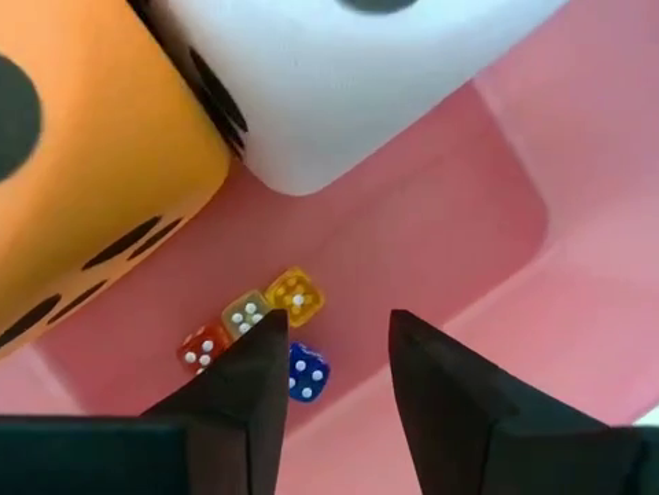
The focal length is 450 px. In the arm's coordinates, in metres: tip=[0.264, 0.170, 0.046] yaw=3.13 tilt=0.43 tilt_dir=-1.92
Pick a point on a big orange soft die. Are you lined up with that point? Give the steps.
Big orange soft die: pixel (2, 179)
Going straight down, the gripper lands at: (309, 317)
Error right in the image ≈ -0.057 m
Error up in the image ≈ 0.026 m
Image right, in the arm's axes = (cos(yaw), sin(yaw)) = (cos(3.13), sin(3.13)) = (-1.000, 0.012)
Image up, in the arm's axes = (-sin(yaw), cos(yaw)) = (-0.012, -1.000)
Move = error right × image right + error up × image up = -0.057 × (-1.000, 0.012) + 0.026 × (-0.012, -1.000) = (0.057, -0.027) m
New position = tip + move = (0.264, 0.170) + (0.057, -0.027) = (0.321, 0.143) m
Length of the move = √(0.057² + (-0.027)²) = 0.063 m
Lined up (within 0.02 m)? 0.063 ≥ 0.02, so no
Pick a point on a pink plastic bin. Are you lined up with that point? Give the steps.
Pink plastic bin: pixel (496, 179)
Going straight down, the gripper lands at: (309, 317)
Error right in the image ≈ 0.065 m
Error up in the image ≈ 0.047 m
Image right, in the arm's axes = (cos(yaw), sin(yaw)) = (cos(3.13), sin(3.13)) = (-1.000, 0.012)
Image up, in the arm's axes = (-sin(yaw), cos(yaw)) = (-0.012, -1.000)
Move = error right × image right + error up × image up = 0.065 × (-1.000, 0.012) + 0.047 × (-0.012, -1.000) = (-0.066, -0.046) m
New position = tip + move = (0.264, 0.170) + (-0.066, -0.046) = (0.198, 0.124) m
Length of the move = √((-0.066)² + (-0.046)²) = 0.080 m
Lined up (within 0.02 m)? 0.080 ≥ 0.02, so no
